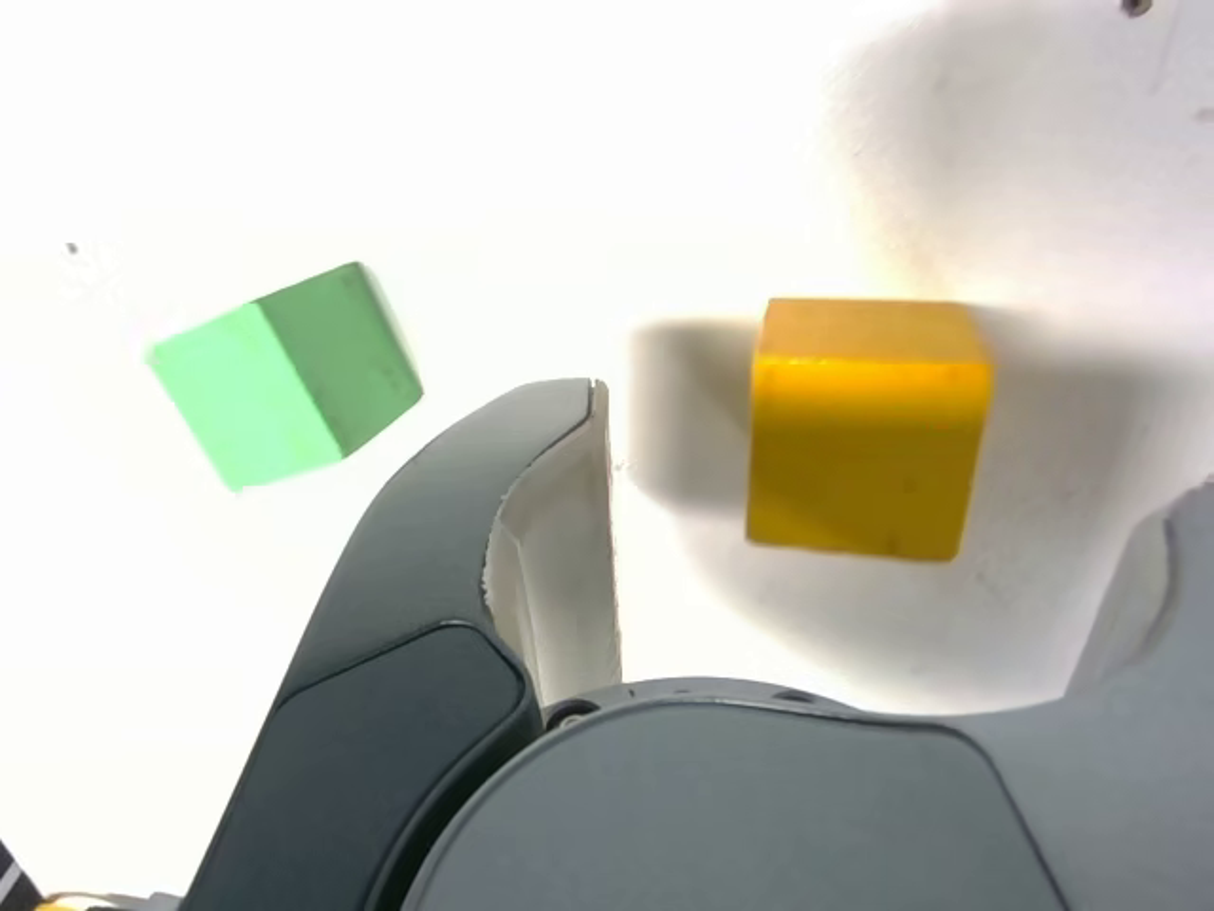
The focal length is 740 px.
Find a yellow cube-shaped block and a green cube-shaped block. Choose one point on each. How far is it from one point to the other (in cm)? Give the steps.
Yellow cube-shaped block: pixel (869, 390), depth ≈ 13.1 cm
Green cube-shaped block: pixel (289, 380), depth ≈ 16.6 cm
Offset in the image plane ≈ 11.8 cm
Depth offset = 16.6 - 13.1 = 3.5 cm
Distance = √(offset in the image plane² + depth offset²) = √(11.8² + 3.5²) = 12.3 cm
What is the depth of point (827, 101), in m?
0.146
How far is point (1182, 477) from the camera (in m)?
0.159
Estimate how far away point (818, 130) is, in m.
0.149
